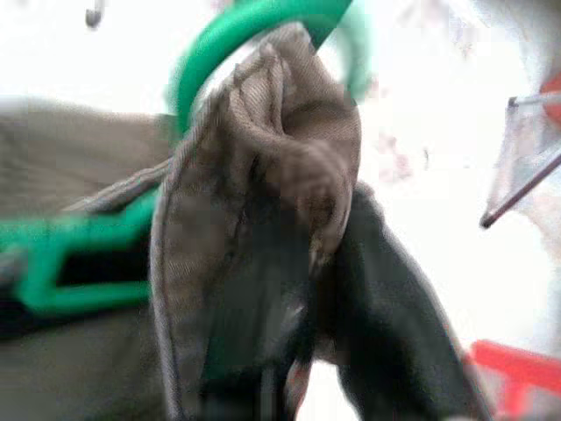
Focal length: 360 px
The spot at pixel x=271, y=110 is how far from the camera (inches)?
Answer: Somewhere near 2.8 inches.
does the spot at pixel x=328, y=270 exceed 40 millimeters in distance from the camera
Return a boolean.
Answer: true
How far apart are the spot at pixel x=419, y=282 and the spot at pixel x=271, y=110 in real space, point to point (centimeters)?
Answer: About 4.3 centimeters.
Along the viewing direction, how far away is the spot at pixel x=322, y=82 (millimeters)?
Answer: About 75 millimeters from the camera.
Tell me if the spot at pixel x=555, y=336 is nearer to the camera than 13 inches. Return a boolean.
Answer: false
